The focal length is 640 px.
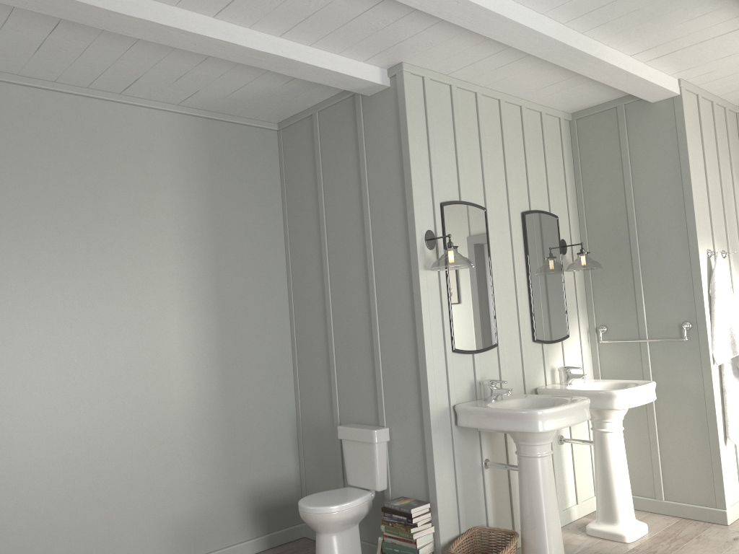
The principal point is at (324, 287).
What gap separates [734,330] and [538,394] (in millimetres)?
1378

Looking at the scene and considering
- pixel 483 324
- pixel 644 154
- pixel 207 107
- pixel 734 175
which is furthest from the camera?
pixel 734 175

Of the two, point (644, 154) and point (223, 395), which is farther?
point (644, 154)

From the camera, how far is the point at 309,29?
302 centimetres

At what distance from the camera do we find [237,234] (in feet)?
13.4

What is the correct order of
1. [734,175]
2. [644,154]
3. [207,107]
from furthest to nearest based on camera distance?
[734,175] → [644,154] → [207,107]

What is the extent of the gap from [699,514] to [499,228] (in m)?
2.19

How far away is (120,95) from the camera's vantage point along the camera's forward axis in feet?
12.0

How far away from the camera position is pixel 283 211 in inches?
171

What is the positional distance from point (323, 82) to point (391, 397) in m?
1.77

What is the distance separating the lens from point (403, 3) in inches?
112

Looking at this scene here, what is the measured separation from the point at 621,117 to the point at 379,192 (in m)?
1.94

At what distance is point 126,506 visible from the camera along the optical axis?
3.47 metres

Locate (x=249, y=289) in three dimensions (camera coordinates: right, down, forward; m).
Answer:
(-0.49, 0.02, 4.11)

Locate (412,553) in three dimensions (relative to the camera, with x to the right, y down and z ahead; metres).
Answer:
(0.45, 1.36, 3.25)

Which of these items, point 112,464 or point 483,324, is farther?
point 483,324

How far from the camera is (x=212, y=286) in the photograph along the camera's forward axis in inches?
155

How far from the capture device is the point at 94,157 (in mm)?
3536

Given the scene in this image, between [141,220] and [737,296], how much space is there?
398cm

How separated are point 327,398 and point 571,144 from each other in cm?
255

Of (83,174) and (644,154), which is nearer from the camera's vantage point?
(83,174)

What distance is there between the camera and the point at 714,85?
4215 millimetres

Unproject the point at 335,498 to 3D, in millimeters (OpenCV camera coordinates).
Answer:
(59, 1154, 3485)
